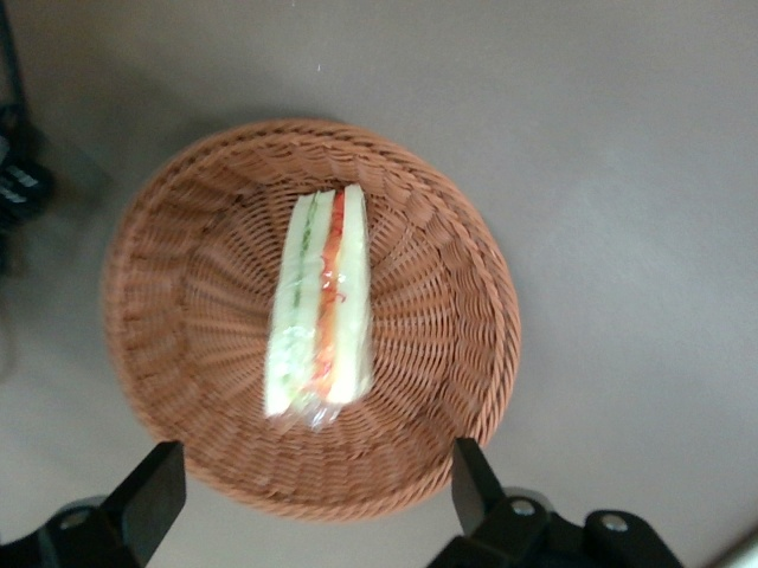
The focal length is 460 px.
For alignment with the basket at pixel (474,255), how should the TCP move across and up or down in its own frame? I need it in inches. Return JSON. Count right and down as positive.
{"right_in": 2.7, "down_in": -2.1}
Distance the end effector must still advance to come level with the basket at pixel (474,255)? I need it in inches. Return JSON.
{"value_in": 5.0}
